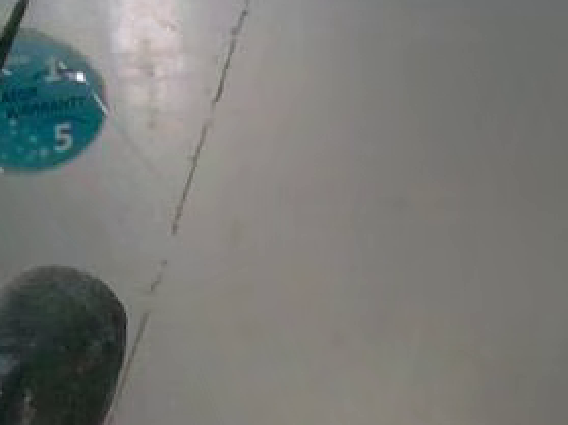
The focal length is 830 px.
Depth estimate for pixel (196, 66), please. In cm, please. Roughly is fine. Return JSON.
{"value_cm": 37}
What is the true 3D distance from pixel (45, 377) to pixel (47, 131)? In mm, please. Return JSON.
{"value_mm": 316}
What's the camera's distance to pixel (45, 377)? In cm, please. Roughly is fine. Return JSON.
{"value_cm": 8}
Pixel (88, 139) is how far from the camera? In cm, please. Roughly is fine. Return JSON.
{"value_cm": 38}
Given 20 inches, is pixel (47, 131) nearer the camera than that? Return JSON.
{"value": true}
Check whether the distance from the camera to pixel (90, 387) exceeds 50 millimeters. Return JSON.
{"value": true}
